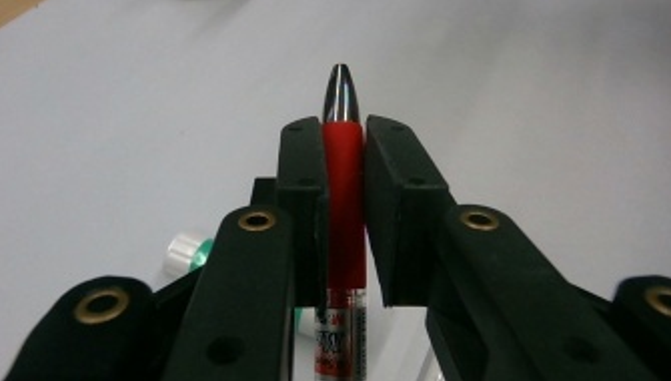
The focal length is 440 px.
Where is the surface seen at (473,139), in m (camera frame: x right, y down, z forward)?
(0.085, -0.032, 0.273)

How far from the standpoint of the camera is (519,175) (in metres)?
0.258

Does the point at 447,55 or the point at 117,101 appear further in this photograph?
the point at 447,55

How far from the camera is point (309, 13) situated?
13.77 inches

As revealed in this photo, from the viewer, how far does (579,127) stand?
0.915 ft

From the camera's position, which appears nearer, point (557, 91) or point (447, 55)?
point (557, 91)

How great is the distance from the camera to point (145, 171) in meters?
0.258

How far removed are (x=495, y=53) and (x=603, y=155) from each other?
10.6 cm

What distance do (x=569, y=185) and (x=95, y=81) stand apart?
320mm

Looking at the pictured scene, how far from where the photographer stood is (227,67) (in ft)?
1.022

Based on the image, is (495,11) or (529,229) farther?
(495,11)

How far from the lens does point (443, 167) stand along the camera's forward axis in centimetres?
26.1

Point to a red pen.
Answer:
[345, 197]

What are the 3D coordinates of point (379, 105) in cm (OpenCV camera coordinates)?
(2.9, -5.7, 29.0)

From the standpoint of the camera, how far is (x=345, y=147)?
95mm

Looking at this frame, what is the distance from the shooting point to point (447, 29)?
13.23 inches

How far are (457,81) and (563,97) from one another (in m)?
0.069

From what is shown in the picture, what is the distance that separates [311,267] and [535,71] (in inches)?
11.42
